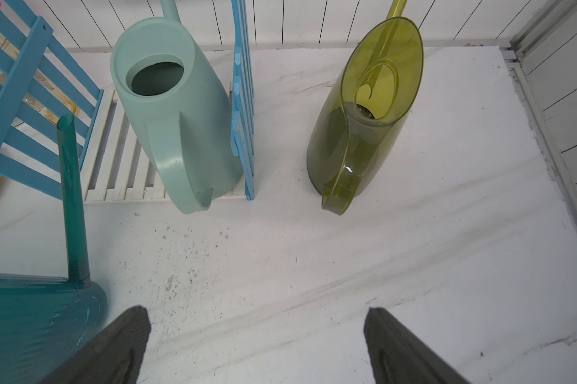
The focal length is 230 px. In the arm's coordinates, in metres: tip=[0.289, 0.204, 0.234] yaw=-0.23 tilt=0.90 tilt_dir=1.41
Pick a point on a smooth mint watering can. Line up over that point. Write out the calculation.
Smooth mint watering can: pixel (172, 94)
Going straight down, the gripper lands at: (273, 308)
Offset right in the image ≈ -0.081 m
Offset up in the image ≈ 0.158 m
Image right, in the arm's axes = (cos(yaw), sin(yaw)) = (cos(-0.23), sin(-0.23)) = (0.974, -0.228)
Image up, in the arm's axes = (-sin(yaw), cos(yaw)) = (0.228, 0.974)
Move = offset right * image right + offset up * image up = -0.081 * (0.974, -0.228) + 0.158 * (0.228, 0.974) = (-0.043, 0.172) m
Goal = tip + move = (0.289, 0.204) + (-0.043, 0.172) = (0.246, 0.376) m
Length of the move = sqrt((-0.043)^2 + 0.172^2) = 0.177 m
Already lined up (within 0.02 m)? 0.177 >= 0.02, so no
